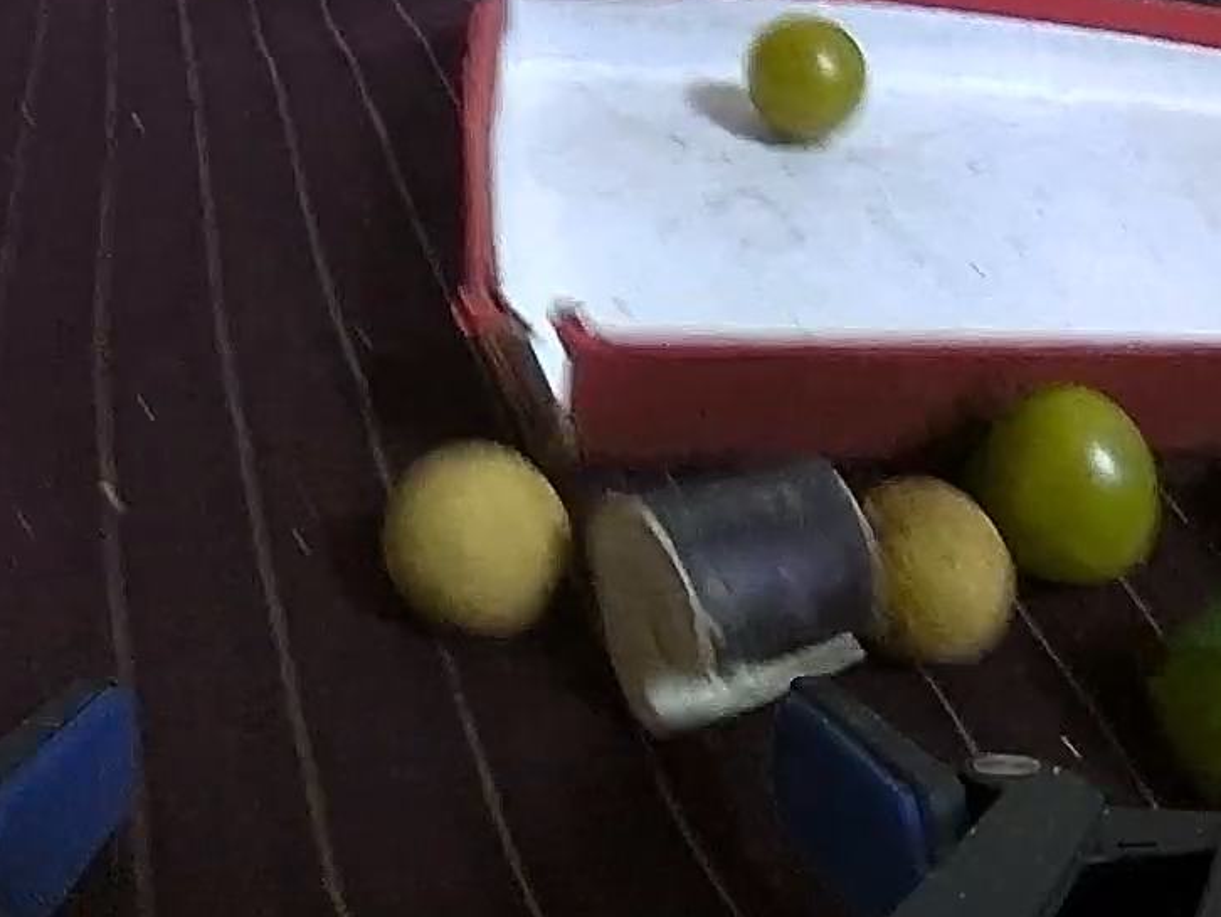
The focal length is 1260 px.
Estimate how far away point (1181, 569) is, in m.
0.201
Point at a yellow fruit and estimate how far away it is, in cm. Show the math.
Location: (471, 525)
Endpoints: (455, 627), (498, 444)
Apparent span = √((498 - 455)² + (627 - 444)²) = 188 px
Actual span ≈ 2.9 cm
Depth = focal length × actual span / apparent span = 1260 × 2.9 / 188 = 19.4 cm
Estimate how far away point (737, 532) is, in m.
0.170
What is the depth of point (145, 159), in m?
0.320
